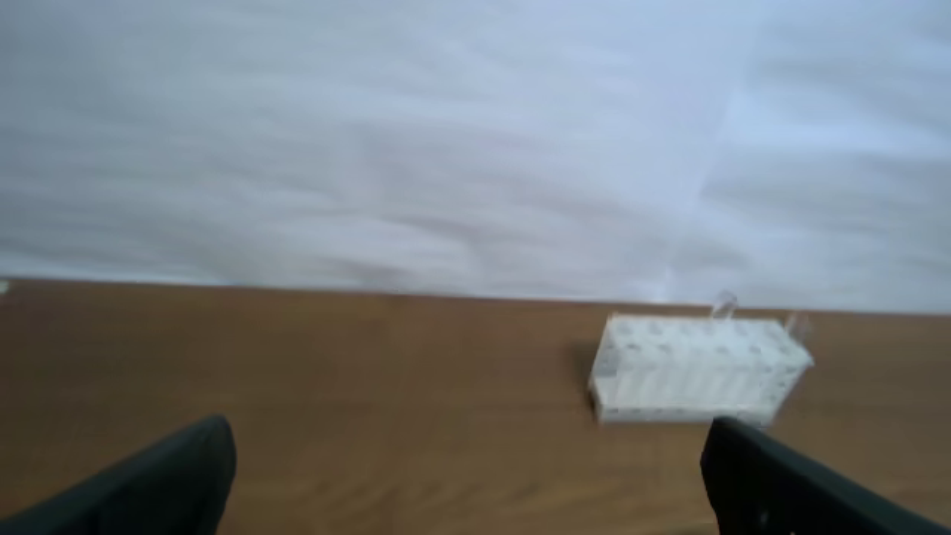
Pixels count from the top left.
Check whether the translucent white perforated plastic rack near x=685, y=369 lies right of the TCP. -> yes
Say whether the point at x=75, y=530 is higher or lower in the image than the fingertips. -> lower
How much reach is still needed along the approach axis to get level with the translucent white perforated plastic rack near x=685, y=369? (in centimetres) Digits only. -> 28.7
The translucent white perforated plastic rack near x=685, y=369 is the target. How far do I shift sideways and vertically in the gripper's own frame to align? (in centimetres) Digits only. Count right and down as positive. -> (19.3, 20.2)
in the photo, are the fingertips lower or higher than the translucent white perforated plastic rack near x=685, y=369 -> lower
